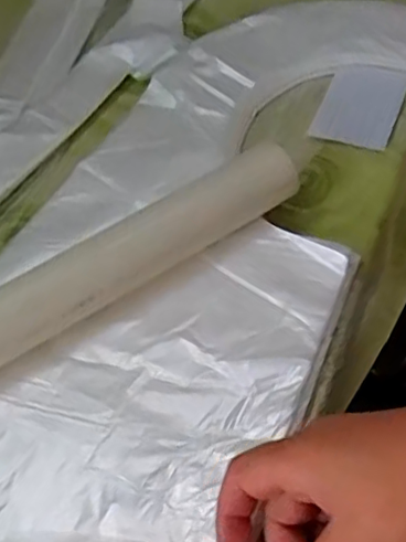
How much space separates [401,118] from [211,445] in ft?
0.96

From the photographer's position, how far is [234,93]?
51.4cm

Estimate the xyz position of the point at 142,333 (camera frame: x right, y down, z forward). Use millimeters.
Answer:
(-35, 40, 410)

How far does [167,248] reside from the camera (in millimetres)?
429

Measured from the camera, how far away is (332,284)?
15.85 inches

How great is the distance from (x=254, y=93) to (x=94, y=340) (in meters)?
0.23

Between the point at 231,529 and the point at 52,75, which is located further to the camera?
the point at 52,75

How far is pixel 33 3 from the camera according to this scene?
611mm

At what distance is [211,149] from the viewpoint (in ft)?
1.61

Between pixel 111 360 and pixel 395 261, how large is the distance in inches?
11.83

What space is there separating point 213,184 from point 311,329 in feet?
0.38

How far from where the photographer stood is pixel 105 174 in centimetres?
48.4

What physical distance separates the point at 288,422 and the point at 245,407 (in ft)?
0.09

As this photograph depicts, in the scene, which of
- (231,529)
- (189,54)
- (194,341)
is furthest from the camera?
(189,54)

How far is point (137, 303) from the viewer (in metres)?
0.42

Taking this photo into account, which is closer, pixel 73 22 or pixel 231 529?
pixel 231 529

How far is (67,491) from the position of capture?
0.36 meters

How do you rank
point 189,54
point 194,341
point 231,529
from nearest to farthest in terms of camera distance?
point 231,529
point 194,341
point 189,54

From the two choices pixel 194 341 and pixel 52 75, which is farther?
pixel 52 75

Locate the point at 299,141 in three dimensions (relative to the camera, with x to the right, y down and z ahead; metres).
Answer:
(0.073, -0.094, 0.496)

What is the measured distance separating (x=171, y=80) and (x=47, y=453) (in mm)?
293

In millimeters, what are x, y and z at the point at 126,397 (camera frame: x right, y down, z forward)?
(-43, 74, 387)

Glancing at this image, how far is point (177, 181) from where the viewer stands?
0.48 m
